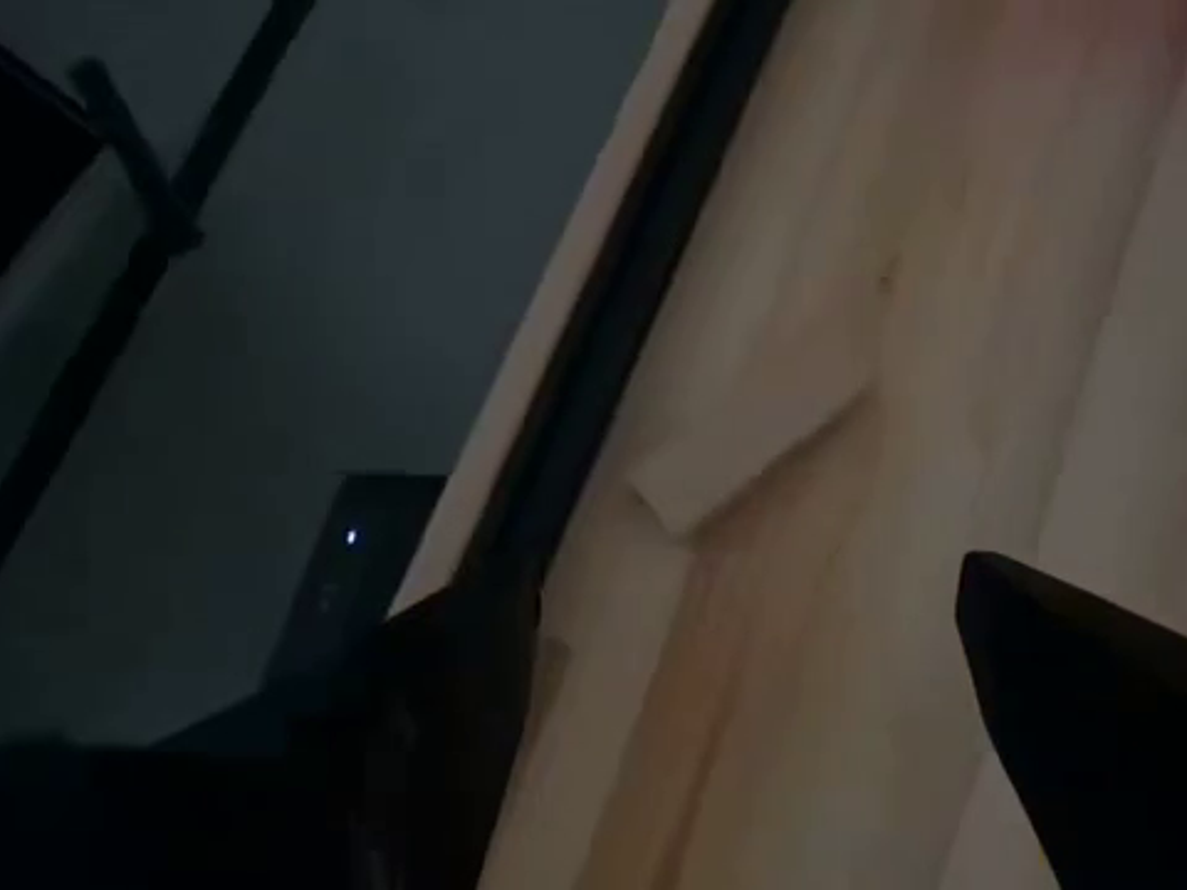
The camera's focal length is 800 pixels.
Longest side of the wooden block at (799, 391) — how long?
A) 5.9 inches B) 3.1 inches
B
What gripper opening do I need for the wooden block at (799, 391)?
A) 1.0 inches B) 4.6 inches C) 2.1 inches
A
